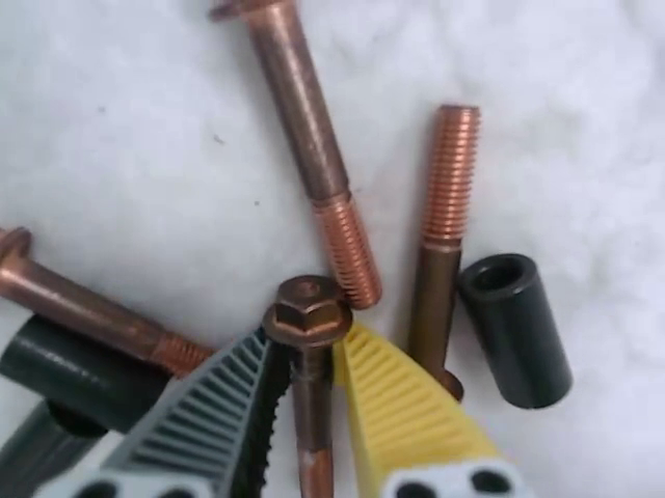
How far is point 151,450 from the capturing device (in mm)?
85

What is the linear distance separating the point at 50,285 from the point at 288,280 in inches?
2.34

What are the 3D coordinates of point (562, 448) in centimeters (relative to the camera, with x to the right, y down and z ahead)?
(7.3, 6.4, 15.1)

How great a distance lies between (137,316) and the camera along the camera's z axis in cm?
12.7

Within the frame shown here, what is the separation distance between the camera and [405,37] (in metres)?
0.11

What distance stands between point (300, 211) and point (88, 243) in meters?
0.06

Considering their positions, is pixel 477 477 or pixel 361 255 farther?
pixel 361 255

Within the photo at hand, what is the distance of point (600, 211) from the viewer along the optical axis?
12.1 centimetres

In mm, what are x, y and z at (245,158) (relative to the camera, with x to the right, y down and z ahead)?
(-22, -23, 117)

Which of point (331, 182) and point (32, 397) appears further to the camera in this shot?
point (32, 397)

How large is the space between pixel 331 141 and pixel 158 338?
0.231 feet

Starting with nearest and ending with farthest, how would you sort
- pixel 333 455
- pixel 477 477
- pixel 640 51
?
pixel 477 477 → pixel 640 51 → pixel 333 455

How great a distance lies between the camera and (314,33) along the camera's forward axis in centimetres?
10.6

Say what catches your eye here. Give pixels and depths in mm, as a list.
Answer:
- short black open-ended sleeve [516, 330]: 120 mm
- black cylindrical sleeve [57, 363]: 123 mm

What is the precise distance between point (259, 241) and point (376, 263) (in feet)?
0.11

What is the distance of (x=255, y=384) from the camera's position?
0.10m

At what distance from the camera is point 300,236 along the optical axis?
12.5 cm

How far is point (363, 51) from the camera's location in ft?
0.35
